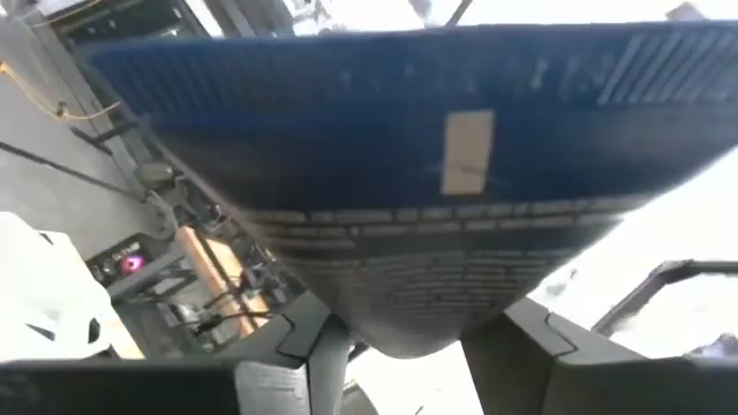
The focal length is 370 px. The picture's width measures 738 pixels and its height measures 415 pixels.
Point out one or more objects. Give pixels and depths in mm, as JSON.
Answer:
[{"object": "navy tube", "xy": [403, 183], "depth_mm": 46}]

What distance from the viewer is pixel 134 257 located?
2219mm

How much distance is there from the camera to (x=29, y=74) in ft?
11.342

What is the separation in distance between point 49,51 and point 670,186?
5878mm

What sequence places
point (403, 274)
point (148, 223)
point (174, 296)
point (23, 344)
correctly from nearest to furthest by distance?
point (403, 274), point (23, 344), point (174, 296), point (148, 223)

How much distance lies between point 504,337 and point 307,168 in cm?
5.4

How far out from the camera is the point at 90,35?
14.106 ft

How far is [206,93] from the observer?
3.8 centimetres

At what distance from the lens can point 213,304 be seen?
176.9 centimetres

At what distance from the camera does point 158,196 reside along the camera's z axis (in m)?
4.555

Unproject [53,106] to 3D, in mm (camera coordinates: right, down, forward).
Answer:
(-3064, -1013, 3565)

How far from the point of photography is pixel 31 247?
0.515 metres

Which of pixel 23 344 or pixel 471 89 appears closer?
pixel 471 89

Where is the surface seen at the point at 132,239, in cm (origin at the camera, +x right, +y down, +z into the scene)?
(-149.7, 17.3, 232.0)

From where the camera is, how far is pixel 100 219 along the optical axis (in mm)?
3165

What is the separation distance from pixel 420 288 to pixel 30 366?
0.167 feet

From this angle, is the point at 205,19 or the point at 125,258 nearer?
the point at 125,258

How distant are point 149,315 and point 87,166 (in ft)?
6.625
